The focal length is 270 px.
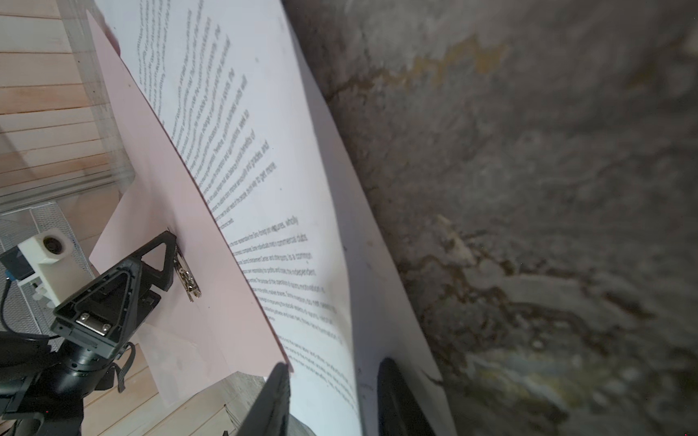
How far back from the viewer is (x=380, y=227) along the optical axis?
8.4cm

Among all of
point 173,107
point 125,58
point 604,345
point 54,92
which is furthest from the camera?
point 54,92

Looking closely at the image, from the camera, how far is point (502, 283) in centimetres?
6.4

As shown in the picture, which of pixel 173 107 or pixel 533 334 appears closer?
pixel 533 334

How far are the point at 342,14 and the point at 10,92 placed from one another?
28.93 inches

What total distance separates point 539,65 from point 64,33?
67.8 cm

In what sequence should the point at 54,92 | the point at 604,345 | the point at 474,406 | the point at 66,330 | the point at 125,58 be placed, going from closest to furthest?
the point at 604,345 < the point at 474,406 < the point at 125,58 < the point at 66,330 < the point at 54,92

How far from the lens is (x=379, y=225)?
0.08m

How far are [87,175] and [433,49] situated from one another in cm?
103.0

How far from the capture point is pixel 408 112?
0.07 metres

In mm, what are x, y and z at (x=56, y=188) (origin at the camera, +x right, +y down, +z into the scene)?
(-805, -77, 684)

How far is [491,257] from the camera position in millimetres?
64

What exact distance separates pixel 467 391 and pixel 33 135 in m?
0.87

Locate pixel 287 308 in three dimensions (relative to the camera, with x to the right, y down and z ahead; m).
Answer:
(-0.034, 0.047, 0.146)

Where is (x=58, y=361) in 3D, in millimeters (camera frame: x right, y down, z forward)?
(-325, 151, 275)

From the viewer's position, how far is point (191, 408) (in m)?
0.73

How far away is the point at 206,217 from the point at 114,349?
189mm

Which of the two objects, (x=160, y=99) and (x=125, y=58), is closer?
(x=160, y=99)

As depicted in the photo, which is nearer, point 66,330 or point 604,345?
point 604,345

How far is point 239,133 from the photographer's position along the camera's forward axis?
0.10m

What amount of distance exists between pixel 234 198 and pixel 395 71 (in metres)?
0.10

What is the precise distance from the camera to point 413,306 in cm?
8.6

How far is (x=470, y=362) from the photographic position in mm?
79
